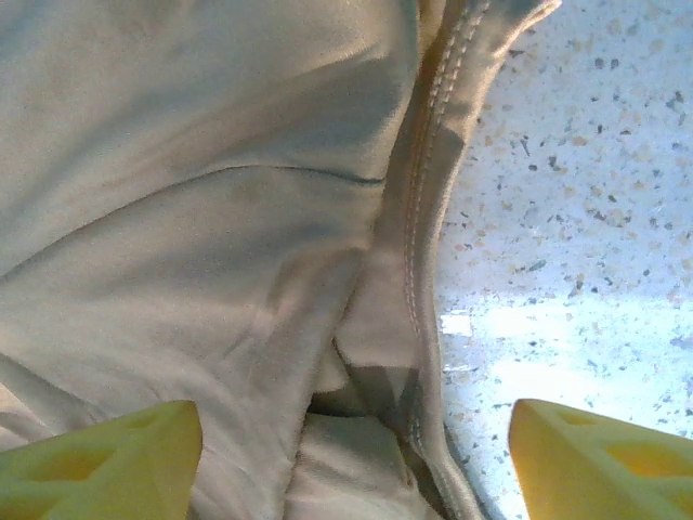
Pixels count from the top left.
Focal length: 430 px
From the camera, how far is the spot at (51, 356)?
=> About 136 mm.
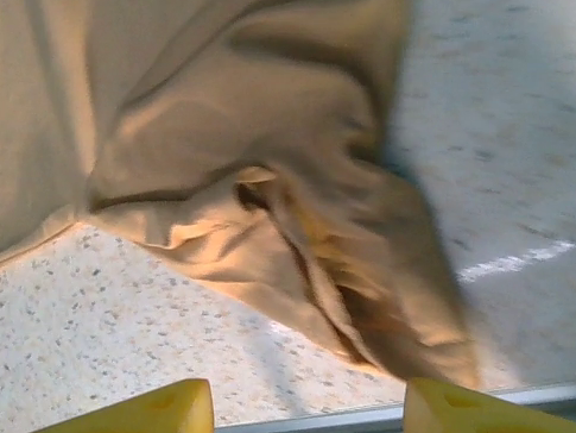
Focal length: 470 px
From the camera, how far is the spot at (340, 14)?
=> About 142 mm.
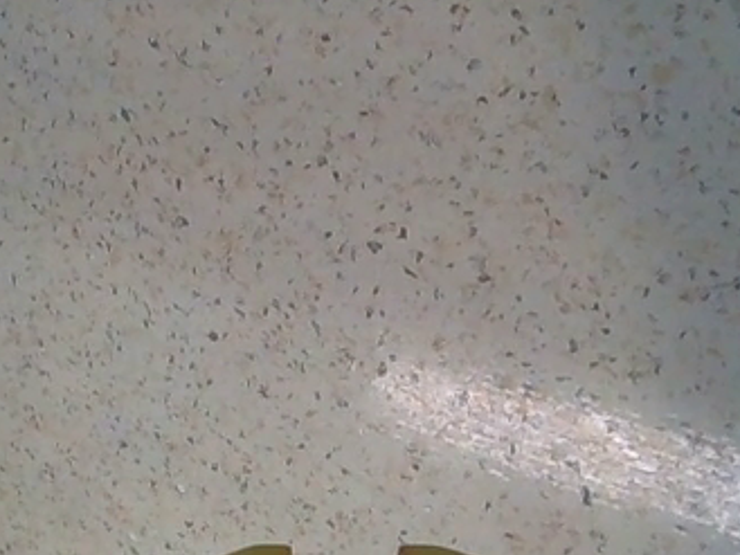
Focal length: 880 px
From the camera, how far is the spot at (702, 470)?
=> About 194 mm.
